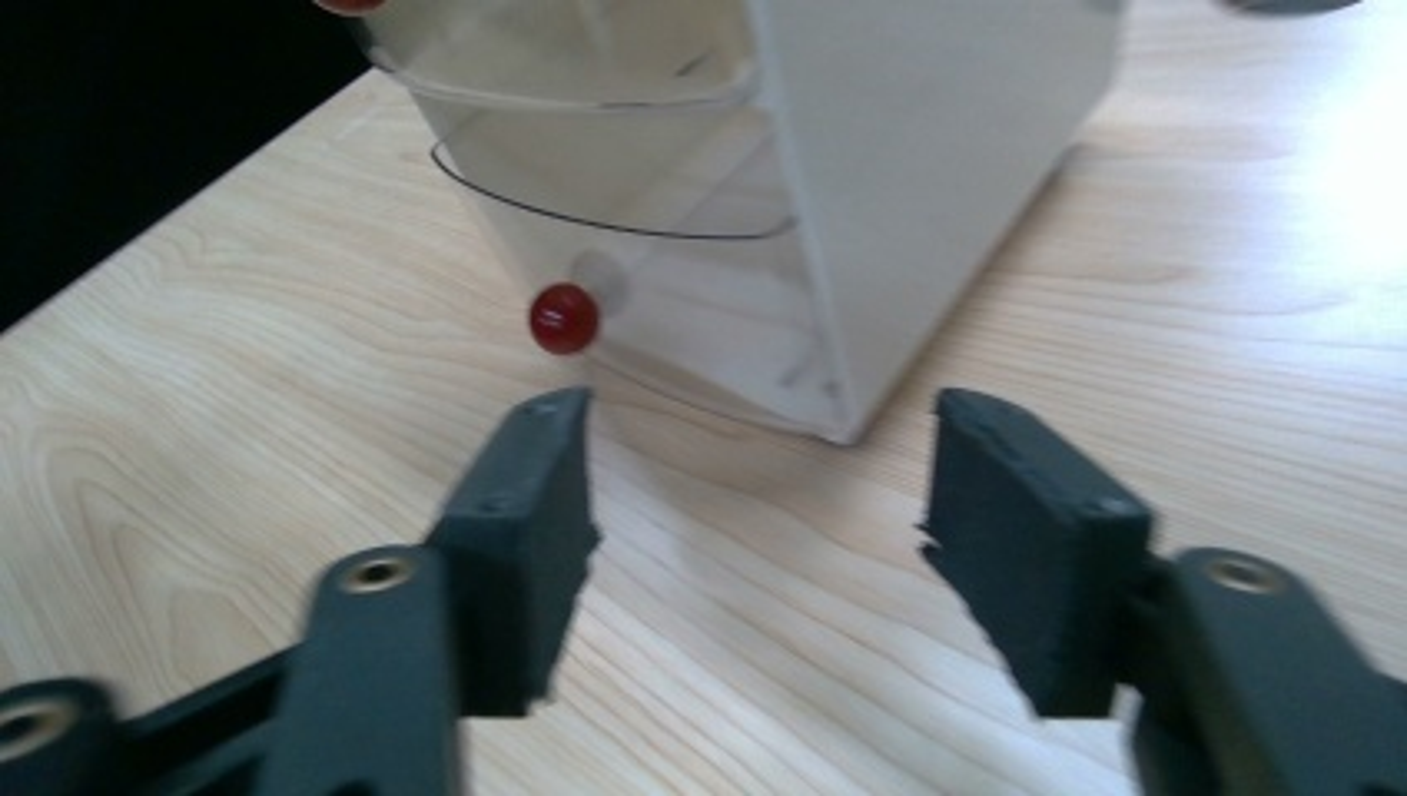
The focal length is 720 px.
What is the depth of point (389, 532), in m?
0.22
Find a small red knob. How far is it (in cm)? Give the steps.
Pixel: (565, 316)
Opposite edges: (540, 295), (590, 344)
Size in the image = √((590 − 540)² + (344 − 295)²) = 70 px
Real size ≈ 1.7 cm
Distance from the camera = focal length × real size ÷ size in the image = 720 × 1.7 ÷ 70 = 17.5 cm
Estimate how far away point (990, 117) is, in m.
0.18
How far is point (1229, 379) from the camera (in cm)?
17.0
